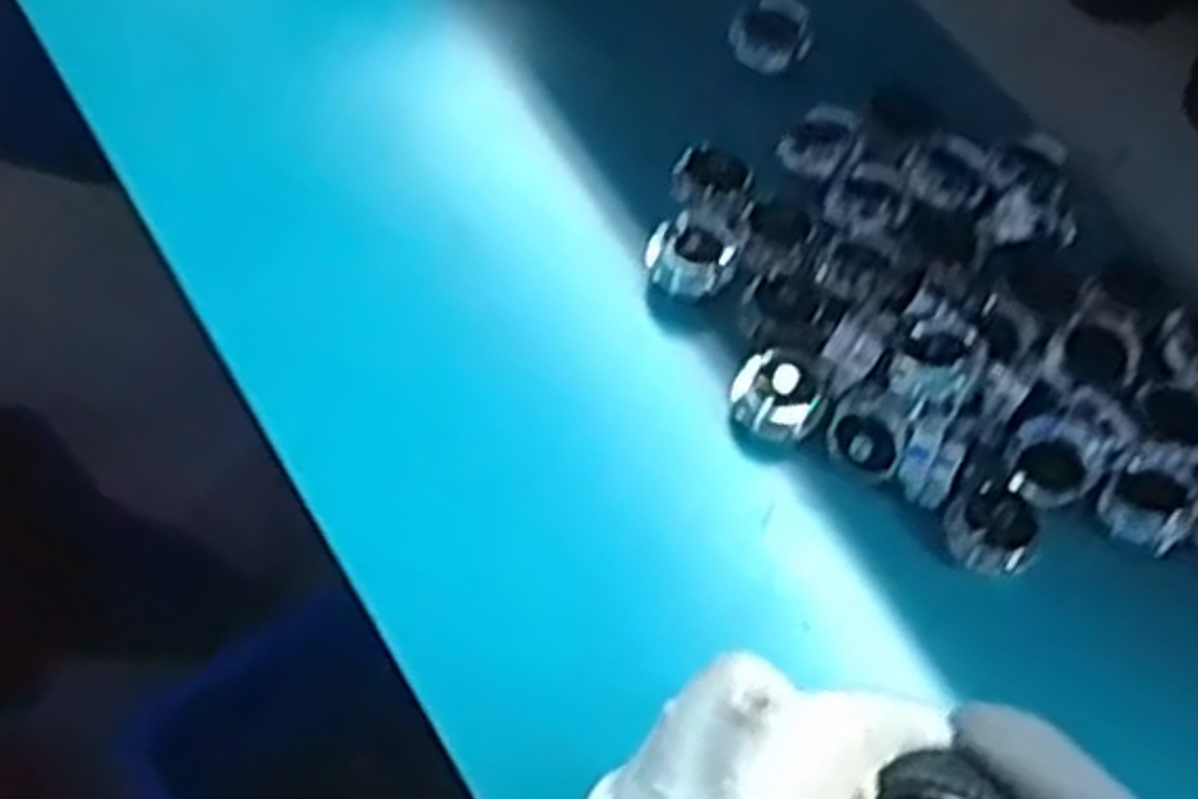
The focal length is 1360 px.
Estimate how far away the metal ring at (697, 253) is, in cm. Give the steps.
Edges: (643, 258), (738, 257)
Real span ≈ 2.7 cm
Apparent span = √((738 − 643)² + (258 − 257)²) = 95 px
Depth = focal length × real span ÷ apparent span = 1360 × 2.7 ÷ 95 = 38.7 cm
